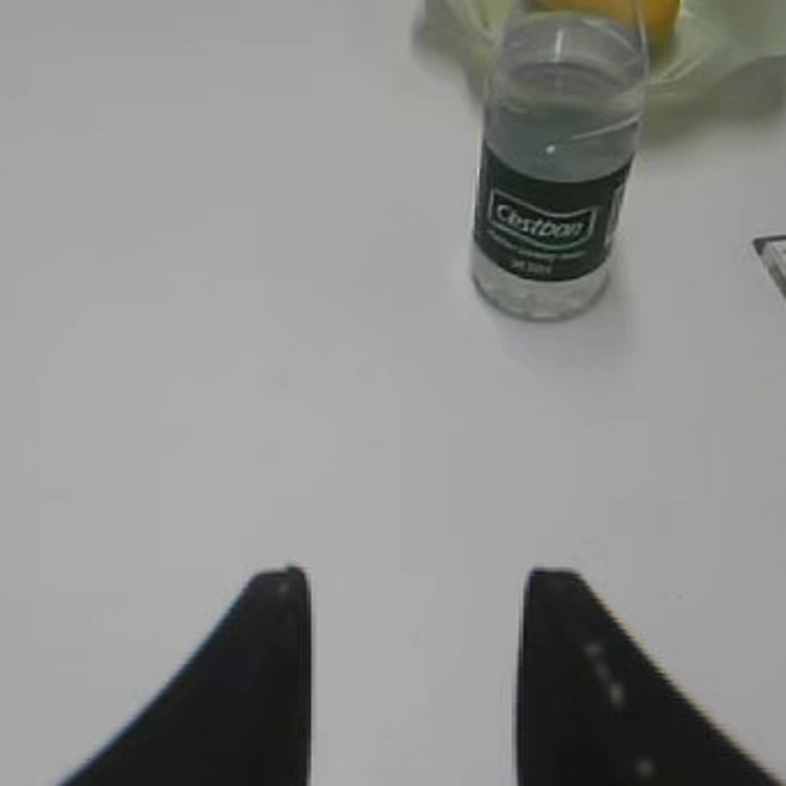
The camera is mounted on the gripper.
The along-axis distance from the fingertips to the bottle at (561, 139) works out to 0.308 meters.
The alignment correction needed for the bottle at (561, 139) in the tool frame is 0.058 meters to the right and 0.001 meters up.
